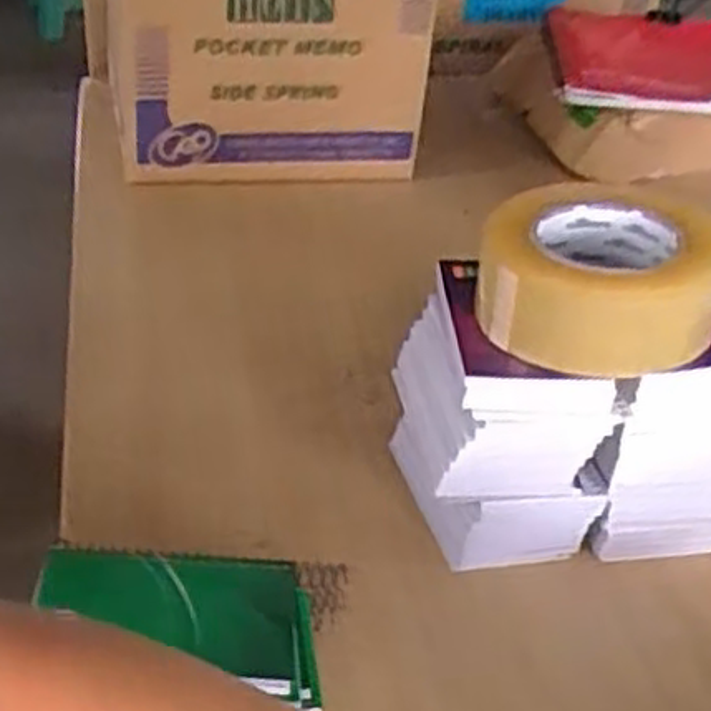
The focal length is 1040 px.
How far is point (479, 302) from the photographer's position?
0.65m

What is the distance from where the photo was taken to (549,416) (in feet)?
2.00

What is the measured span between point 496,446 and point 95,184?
70.8 centimetres

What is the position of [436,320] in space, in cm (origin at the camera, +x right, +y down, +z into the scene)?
(5.2, -2.1, 70.7)

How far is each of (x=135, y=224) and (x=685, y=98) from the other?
58.2 centimetres

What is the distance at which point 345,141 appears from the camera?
1160 millimetres

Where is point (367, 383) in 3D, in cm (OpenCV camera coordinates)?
(0.8, 2.3, 83.9)

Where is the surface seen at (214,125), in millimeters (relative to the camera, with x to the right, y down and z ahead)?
(-150, -239, 1121)

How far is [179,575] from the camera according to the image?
52.7 centimetres

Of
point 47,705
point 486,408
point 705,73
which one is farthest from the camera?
point 705,73

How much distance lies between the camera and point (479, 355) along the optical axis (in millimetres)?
626

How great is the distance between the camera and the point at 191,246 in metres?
1.00

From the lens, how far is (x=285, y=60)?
1.10 m

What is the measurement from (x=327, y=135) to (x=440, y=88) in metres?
0.35

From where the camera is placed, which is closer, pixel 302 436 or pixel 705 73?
pixel 302 436

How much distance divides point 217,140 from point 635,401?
0.64m

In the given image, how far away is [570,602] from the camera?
65.7 centimetres

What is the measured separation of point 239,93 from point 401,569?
2.020 feet

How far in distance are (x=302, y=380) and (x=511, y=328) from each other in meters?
0.24

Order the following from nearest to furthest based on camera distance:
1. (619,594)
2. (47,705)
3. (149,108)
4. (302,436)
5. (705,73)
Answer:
(47,705) → (619,594) → (302,436) → (149,108) → (705,73)

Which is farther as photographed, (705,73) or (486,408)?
(705,73)

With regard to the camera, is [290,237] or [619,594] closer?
[619,594]

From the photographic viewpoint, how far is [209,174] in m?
1.14
